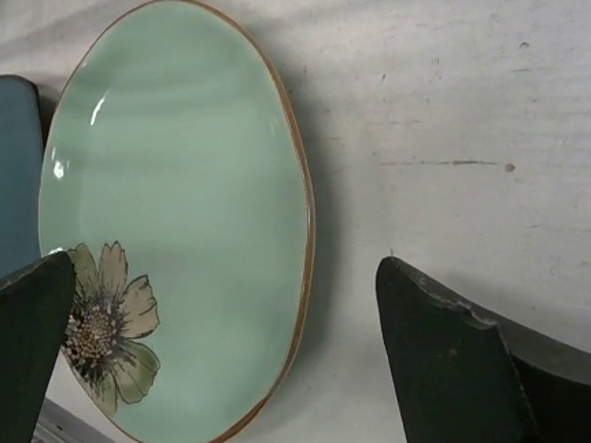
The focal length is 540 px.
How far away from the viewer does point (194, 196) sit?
24.9 cm
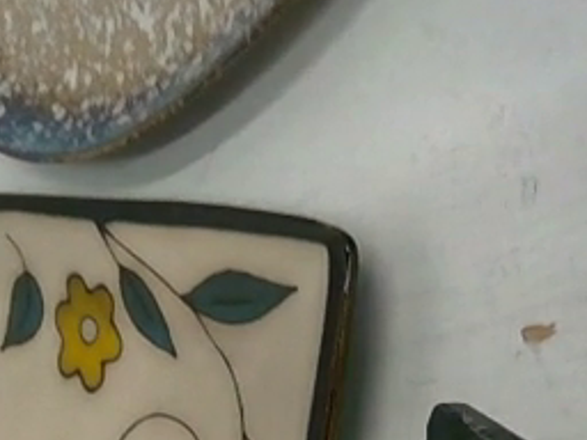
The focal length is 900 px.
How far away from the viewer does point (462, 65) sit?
20.3 cm
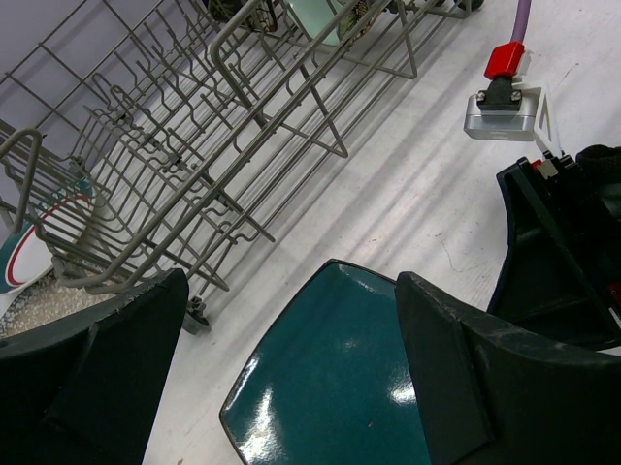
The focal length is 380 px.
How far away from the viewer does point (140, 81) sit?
62.0 cm
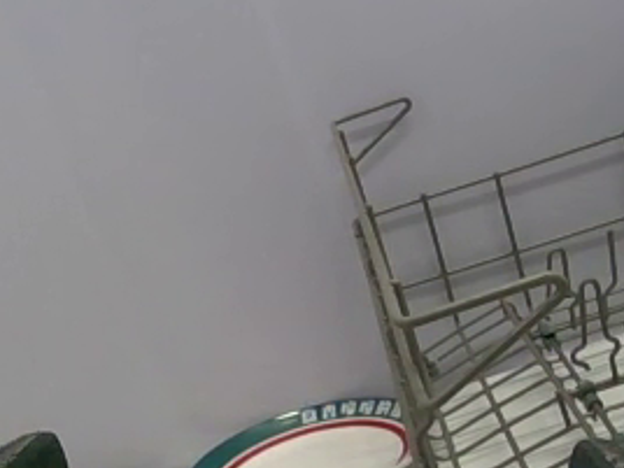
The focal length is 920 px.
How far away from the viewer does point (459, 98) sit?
72.5 cm
